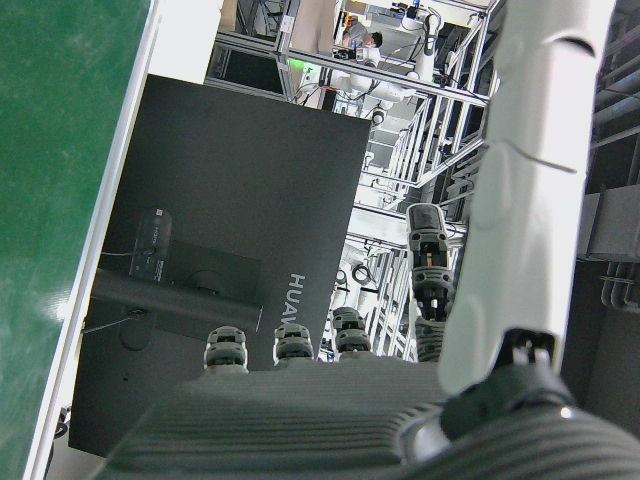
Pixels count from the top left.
Prompt: Depth of the point at <128, 84> from the viewer in cm? Tell me briefly.
Response: Somewhere near 22.0 cm.

Prompt: the depth at the point at <436, 421> in cm? Answer in a sentence.
Response: It's 7.6 cm away.

Prompt: Give the depth of the point at <515, 209> relative to the camera. (Unit: cm) Answer in a sentence.
Response: The point at <515, 209> sits about 7.1 cm away.

Prompt: What depth does the camera see the point at <534, 385> at in cm? Tell me briefly.
Response: 6.5 cm or so.

